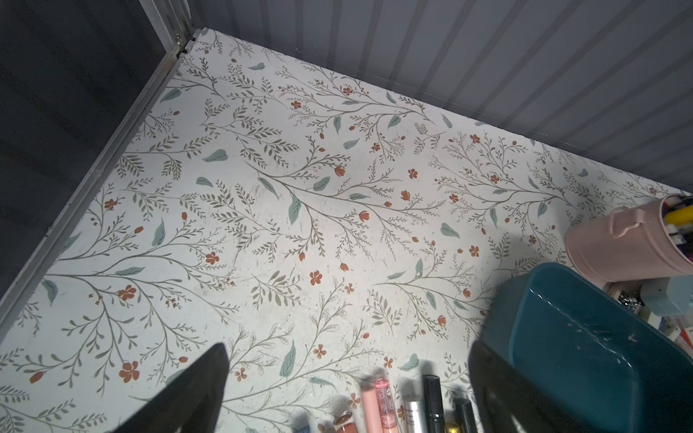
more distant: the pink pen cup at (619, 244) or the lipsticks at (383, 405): pink pen cup
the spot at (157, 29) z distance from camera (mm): 398
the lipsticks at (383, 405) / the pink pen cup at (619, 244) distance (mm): 364
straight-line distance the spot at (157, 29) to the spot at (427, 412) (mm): 648
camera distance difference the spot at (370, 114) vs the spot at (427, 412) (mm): 138
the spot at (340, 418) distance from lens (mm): 263
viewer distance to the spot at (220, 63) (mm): 390
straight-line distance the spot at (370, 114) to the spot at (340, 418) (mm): 396
